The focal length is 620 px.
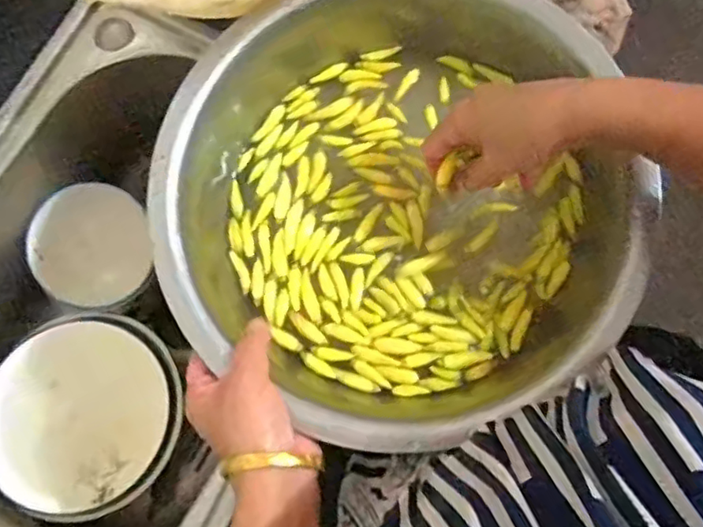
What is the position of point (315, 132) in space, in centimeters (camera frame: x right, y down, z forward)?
(-2.8, -11.0, 51.1)

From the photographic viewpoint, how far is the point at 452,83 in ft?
1.648

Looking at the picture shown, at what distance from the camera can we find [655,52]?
126.7 cm

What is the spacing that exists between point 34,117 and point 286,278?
0.287 meters

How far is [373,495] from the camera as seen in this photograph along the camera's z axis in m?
0.412

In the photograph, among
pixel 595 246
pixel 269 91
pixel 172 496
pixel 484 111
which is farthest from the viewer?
pixel 172 496

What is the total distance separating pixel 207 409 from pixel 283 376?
2.77 inches

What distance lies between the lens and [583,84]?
338 millimetres

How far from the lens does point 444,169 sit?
0.418 meters

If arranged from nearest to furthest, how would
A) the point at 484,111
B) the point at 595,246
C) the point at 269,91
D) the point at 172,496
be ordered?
the point at 484,111, the point at 595,246, the point at 269,91, the point at 172,496

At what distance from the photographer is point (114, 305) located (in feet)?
2.166

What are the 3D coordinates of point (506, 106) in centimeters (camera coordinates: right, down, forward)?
(9.7, -9.8, 37.1)

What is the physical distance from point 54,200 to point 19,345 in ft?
0.485

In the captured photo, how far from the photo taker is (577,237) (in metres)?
0.474

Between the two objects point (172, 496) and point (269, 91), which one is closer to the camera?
point (269, 91)

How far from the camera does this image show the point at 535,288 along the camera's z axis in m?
0.475

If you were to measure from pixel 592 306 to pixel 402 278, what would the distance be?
145 millimetres

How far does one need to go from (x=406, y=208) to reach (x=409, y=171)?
0.032 m

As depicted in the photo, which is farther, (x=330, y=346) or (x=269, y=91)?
(x=269, y=91)

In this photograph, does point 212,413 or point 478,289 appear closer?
point 212,413

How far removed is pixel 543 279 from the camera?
47.1 centimetres

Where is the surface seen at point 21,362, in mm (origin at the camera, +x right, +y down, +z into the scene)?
(-319, 94, 652)

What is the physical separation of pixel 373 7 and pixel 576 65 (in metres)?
0.194
